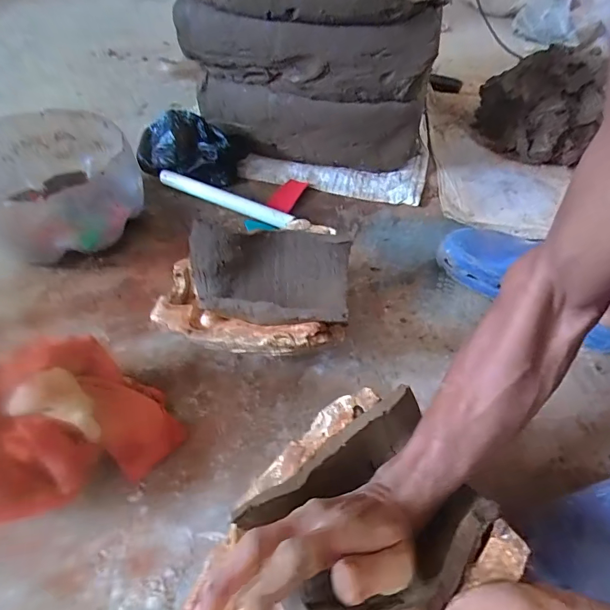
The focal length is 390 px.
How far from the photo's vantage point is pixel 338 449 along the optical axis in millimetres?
349

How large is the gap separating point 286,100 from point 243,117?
9.5cm

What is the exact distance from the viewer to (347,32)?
54.7 centimetres

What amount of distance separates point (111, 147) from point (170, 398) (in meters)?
0.429

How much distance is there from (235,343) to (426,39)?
49.2 centimetres

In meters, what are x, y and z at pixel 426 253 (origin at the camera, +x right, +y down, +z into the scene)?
(0.190, -0.081, 0.606)

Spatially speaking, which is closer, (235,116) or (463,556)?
(463,556)

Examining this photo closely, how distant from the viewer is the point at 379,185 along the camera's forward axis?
70.6 centimetres

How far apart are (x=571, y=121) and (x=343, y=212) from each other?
449 mm

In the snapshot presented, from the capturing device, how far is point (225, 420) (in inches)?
17.52

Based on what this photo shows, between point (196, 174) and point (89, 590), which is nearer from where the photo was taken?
point (89, 590)

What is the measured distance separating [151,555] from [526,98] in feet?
2.967

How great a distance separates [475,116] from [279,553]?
913mm

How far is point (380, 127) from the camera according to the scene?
0.655 m

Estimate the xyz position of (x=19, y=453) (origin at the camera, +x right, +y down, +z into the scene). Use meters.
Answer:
(-0.231, 0.120, 0.313)

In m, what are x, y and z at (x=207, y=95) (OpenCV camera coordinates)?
(-0.174, -0.376, 0.694)

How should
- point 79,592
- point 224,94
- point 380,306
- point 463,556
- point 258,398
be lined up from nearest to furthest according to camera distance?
point 463,556 < point 79,592 < point 258,398 < point 380,306 < point 224,94

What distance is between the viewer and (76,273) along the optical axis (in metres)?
0.564

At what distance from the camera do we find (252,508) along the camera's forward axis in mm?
309

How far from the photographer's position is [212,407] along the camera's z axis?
0.454 m

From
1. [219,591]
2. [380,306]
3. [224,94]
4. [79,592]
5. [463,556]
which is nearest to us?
[219,591]

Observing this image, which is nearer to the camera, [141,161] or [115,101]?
[141,161]

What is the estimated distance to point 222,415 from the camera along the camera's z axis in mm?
449
